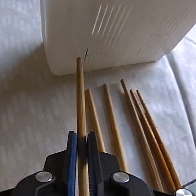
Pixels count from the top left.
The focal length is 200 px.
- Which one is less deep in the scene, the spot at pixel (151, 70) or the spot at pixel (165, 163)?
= spot at pixel (165, 163)
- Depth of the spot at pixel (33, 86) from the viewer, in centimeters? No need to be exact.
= 19
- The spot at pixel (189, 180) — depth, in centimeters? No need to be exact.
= 19
